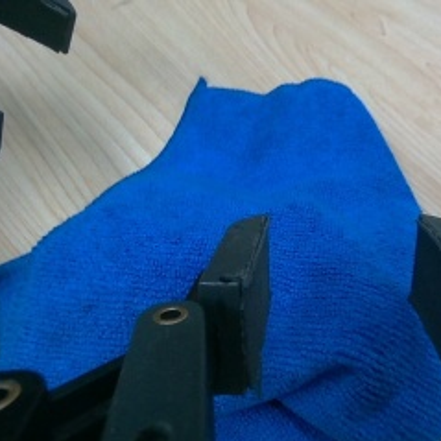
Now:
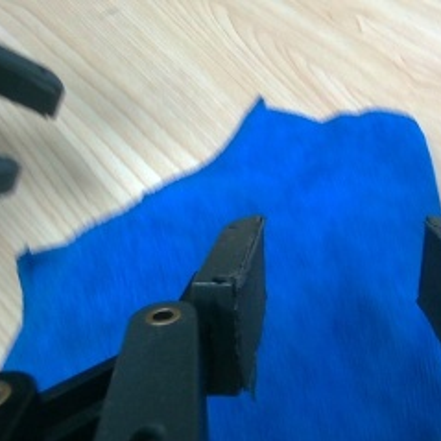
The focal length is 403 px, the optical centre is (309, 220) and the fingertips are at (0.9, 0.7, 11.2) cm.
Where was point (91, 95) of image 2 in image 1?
[102, 89]
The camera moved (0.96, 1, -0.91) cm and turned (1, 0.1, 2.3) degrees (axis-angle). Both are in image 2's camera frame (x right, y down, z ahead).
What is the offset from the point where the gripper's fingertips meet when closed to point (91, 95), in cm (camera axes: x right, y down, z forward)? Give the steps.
In image 1: (102, 89)
Lens distortion: small, but the shift is too small to rely on once the turn is undone
Estimated depth ≈ 24.9 cm
Right of the camera ≈ -13.6 cm
Down from the camera ≈ -7.9 cm
Offset = (right, down, depth) - fingertips = (-13.6, -7.9, 24.9) - (0.9, 0.7, 11.2) = (-14.5, -8.6, 13.7) cm
Between the fingers? no
